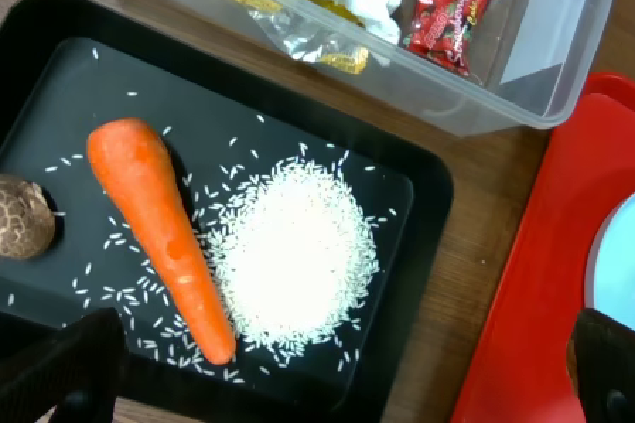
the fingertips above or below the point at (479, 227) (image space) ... below
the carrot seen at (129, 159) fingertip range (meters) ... 0.19
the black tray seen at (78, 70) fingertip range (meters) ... 0.26
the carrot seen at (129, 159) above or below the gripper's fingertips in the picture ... above
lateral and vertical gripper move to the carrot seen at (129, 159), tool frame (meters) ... 0.12 to the left; 0.03 down
